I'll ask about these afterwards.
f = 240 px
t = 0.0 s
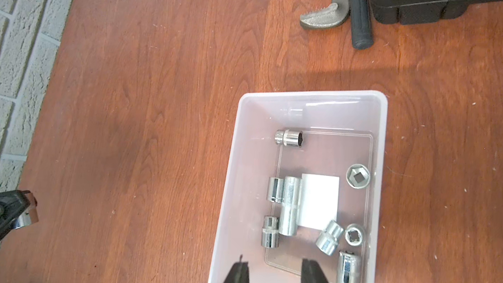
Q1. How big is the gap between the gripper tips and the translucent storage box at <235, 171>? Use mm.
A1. 103 mm.

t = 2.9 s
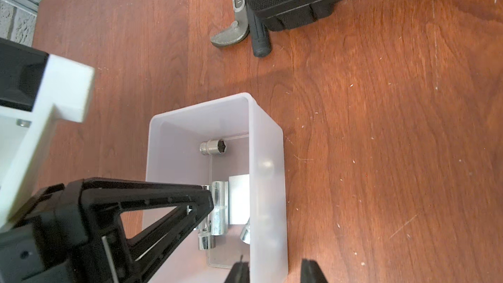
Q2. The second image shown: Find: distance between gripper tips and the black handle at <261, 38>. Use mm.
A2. 221 mm.

